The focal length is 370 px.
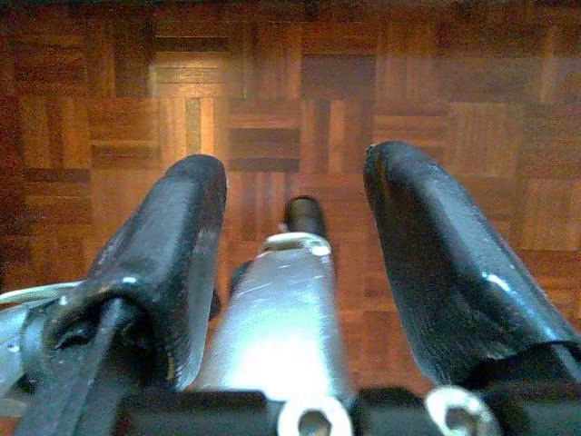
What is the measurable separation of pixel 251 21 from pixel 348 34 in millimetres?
171

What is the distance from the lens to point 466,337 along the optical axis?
0.193 ft

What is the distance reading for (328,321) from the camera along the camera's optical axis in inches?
6.74

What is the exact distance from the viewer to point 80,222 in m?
0.722

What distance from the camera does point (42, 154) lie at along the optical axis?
70.9cm

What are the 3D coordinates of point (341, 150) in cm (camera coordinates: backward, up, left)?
(-66.1, 11.6, -9.9)

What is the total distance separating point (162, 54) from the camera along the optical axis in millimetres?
657

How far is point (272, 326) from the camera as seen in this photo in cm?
16.2

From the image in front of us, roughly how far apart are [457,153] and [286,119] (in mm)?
317

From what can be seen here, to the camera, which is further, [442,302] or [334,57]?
[334,57]

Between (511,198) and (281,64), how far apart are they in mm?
486

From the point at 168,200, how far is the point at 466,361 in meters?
0.059

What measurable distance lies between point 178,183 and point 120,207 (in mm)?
706

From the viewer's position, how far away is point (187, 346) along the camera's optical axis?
0.066 m

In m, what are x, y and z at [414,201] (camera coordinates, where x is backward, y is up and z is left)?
(-0.069, 0.002, -0.024)

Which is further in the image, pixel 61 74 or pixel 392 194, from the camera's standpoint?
pixel 61 74

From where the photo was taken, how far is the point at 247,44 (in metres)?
0.644

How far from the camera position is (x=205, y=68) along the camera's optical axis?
0.656 meters

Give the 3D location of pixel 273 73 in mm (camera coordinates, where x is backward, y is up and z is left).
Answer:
(-649, 253, 25)

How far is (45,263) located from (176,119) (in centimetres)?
40.8

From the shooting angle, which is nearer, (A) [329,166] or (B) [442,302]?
(B) [442,302]
